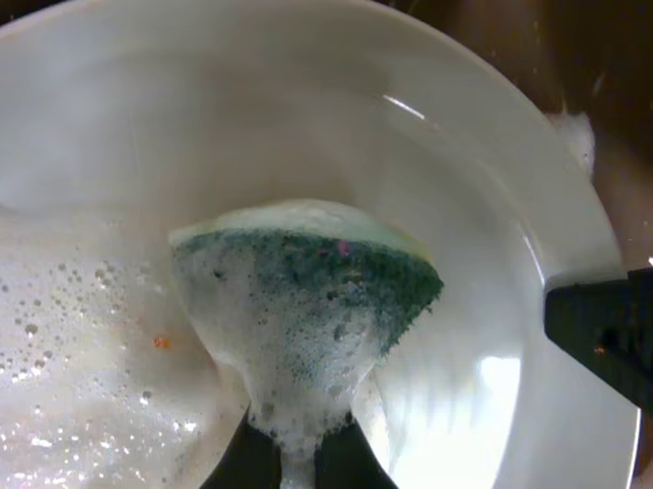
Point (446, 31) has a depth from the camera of 12.0 cm.
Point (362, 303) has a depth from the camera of 7.5 cm.
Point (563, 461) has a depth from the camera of 13.8 cm.
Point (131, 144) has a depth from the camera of 9.2 cm.
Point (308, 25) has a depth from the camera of 8.9 cm.
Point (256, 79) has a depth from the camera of 9.4 cm.
